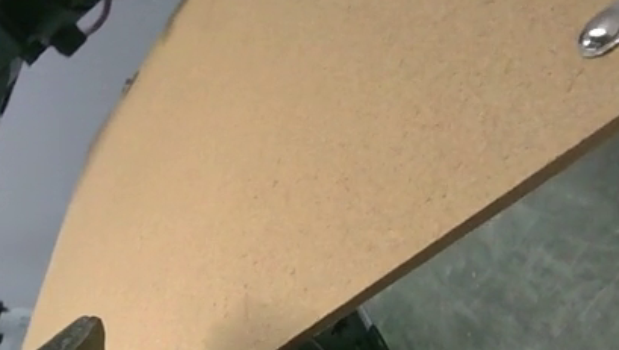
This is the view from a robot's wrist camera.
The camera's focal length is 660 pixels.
How far do you reckon the surface at 504,106 is from the surface at 292,184, in centimetres?
5.9cm
what is distance of the surface at 283,315 to the camera
In centimetres, please.
12.9cm
Depth of the surface at 292,184 from the viewer, in centimetres?
15.5cm
What's the camera's distance to the surface at 472,82, in centimetres?
11.9cm
Distance of the surface at 383,31 from the lens, in centimetres?
15.7cm
what depth is the surface at 300,202 at
In centimetres, please.
14.7cm
Estimate depth: the surface at 374,3. In centimetres, please.
16.9cm
Tell me the distance from the camera to the surface at 504,106. In centimetres, please.
10.9cm
